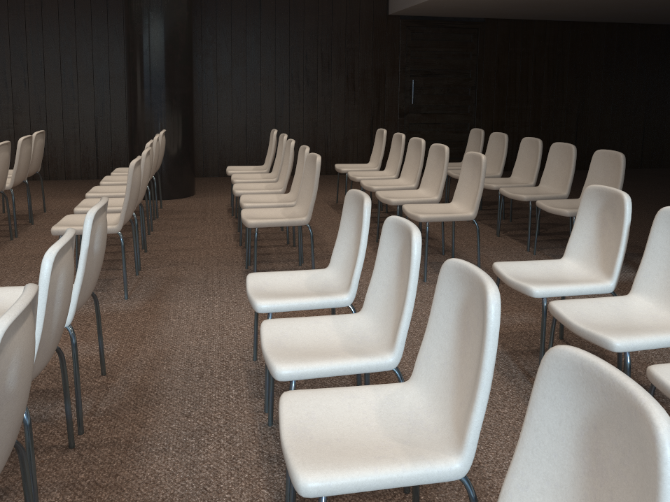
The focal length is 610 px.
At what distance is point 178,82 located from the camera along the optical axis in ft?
23.0

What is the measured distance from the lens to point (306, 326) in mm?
2440

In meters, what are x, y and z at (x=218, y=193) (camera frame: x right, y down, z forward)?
(-1.48, -0.73, 7.78)

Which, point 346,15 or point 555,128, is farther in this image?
point 555,128

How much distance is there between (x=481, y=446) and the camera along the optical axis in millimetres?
2536

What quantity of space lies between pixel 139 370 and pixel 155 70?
474 cm

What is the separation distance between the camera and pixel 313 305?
271 cm

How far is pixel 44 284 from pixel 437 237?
4.27m

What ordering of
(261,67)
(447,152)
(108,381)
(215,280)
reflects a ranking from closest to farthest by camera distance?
1. (108,381)
2. (215,280)
3. (447,152)
4. (261,67)

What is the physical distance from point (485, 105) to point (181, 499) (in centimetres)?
862

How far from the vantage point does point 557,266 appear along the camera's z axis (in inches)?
129

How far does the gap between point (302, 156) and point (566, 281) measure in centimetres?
257

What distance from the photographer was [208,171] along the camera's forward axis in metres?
9.03

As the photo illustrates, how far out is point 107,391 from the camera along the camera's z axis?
2.90m

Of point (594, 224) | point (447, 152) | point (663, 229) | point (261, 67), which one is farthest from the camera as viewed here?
point (261, 67)

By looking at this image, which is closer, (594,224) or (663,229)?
(663,229)

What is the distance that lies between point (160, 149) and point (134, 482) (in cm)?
452

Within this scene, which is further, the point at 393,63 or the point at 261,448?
the point at 393,63

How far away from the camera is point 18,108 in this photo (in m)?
8.25

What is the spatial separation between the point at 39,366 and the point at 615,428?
165cm

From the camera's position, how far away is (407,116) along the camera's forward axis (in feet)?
31.0

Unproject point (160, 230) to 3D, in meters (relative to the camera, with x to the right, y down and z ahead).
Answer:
(-1.65, -0.20, 5.84)

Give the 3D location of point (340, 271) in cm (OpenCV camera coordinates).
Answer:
(3, 10, 302)
